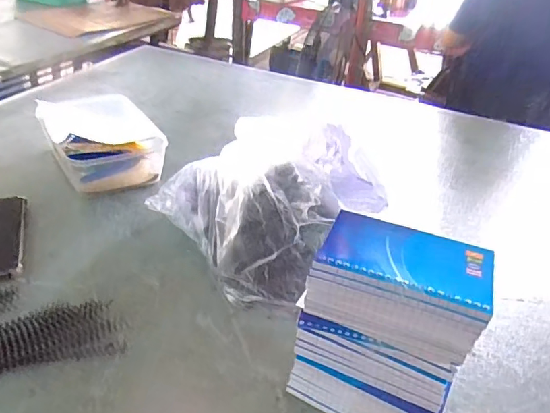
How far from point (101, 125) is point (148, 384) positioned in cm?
51.2

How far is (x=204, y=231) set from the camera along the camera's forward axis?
659 mm

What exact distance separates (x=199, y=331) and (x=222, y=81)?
826 millimetres

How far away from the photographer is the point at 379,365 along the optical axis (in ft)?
1.367

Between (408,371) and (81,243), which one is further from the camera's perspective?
(81,243)

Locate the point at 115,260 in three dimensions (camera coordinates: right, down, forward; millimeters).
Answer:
(-203, 69, 623)

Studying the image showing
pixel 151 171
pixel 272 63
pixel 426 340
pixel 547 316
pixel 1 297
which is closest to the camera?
pixel 426 340

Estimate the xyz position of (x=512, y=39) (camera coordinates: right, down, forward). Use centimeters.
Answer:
(78.0, -54.8, 163.9)

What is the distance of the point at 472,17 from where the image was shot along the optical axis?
5.509 feet

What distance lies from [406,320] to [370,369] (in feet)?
0.238

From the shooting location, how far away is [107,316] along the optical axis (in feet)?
1.771

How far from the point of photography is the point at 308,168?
27.84 inches

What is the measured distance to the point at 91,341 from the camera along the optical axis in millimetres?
514

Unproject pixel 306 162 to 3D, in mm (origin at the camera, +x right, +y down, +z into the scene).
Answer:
(45, -63, 712)

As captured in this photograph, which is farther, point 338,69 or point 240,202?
point 338,69

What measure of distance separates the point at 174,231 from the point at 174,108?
477 millimetres

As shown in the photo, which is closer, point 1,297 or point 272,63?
point 1,297

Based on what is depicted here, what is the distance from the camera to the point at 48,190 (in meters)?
0.767

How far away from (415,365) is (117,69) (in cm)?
105.8

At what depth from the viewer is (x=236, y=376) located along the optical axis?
494 millimetres

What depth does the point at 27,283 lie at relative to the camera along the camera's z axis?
1.894 ft

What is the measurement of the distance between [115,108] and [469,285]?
28.64 inches

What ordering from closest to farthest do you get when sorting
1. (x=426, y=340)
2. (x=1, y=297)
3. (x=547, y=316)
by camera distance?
1. (x=426, y=340)
2. (x=1, y=297)
3. (x=547, y=316)
